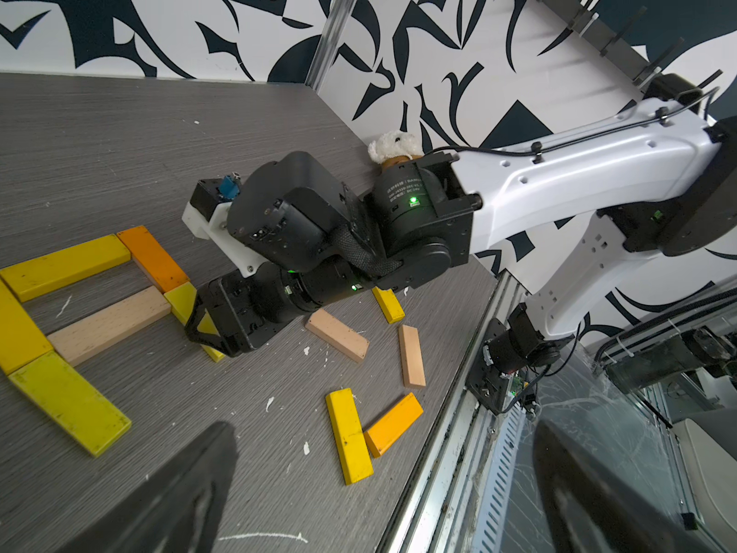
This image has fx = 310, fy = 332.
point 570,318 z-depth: 43cm
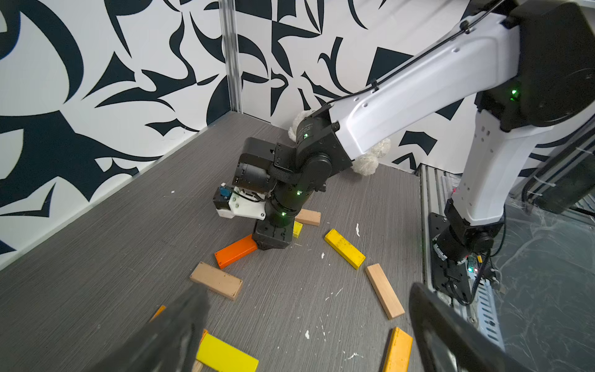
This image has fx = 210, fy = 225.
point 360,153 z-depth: 25cm
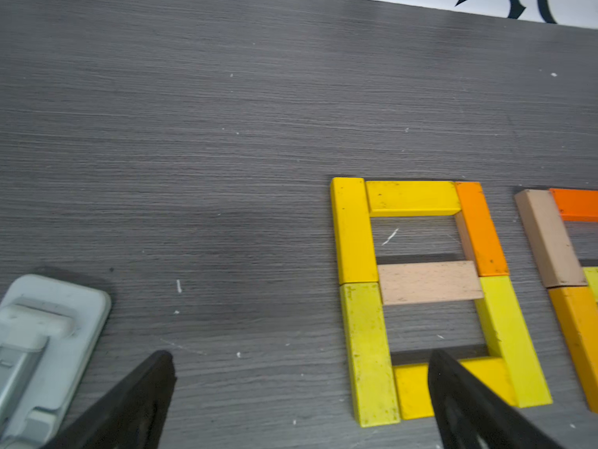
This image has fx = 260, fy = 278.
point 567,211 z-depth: 27cm
